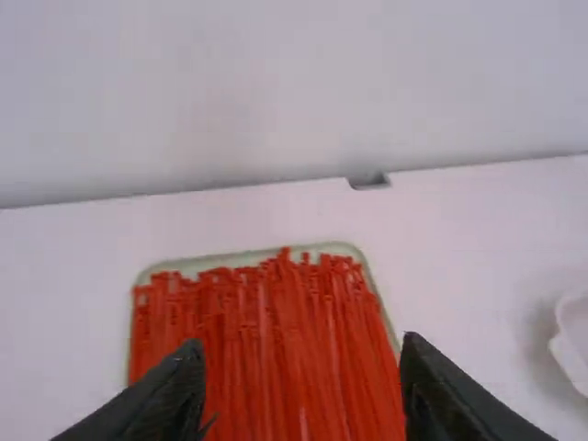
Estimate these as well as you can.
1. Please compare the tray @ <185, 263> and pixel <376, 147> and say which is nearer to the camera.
tray @ <185, 263>
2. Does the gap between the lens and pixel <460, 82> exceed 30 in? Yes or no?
No
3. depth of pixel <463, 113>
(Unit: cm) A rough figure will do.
53
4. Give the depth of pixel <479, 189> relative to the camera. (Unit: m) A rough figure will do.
0.55
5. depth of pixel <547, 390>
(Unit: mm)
354
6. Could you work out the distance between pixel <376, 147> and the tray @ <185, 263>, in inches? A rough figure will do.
13
